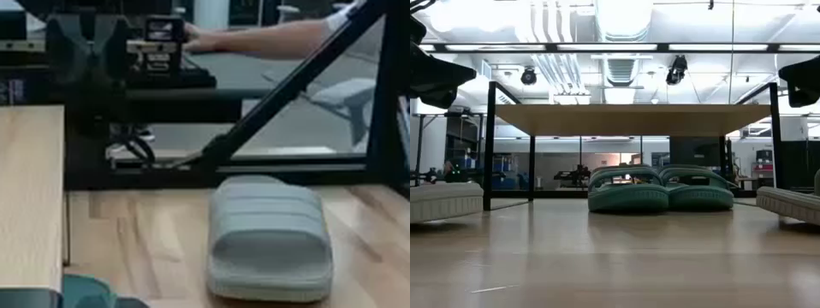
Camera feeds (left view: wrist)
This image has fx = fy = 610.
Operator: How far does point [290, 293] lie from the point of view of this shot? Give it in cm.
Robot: 43.4 centimeters.
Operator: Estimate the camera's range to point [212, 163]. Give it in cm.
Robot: 69.5 centimeters.
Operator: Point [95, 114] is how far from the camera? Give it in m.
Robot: 0.689 meters.
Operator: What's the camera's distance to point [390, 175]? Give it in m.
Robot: 0.741 meters.
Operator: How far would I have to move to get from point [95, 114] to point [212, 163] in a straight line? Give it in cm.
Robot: 14.1 centimeters.
